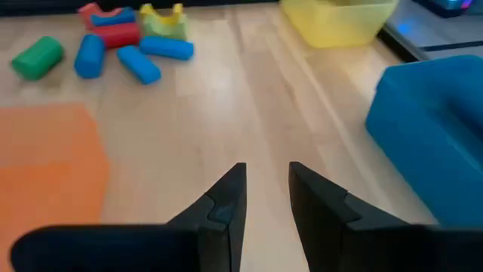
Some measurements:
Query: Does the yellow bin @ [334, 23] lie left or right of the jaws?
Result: right
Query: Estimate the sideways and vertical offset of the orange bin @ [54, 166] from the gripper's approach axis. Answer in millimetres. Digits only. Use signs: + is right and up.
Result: -194, -57
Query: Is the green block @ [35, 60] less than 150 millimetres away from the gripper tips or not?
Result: Nope
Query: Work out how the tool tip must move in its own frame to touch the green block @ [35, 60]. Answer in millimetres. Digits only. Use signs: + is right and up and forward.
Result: -270, 36, 223
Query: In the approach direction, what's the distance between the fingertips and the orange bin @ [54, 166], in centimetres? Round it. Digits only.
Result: 12
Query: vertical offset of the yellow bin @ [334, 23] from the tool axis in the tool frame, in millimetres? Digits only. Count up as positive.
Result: 83
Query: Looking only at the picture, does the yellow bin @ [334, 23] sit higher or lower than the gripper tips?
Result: Higher
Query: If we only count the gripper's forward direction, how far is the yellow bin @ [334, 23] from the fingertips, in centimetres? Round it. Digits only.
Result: 29
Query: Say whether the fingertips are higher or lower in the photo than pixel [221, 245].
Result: Higher
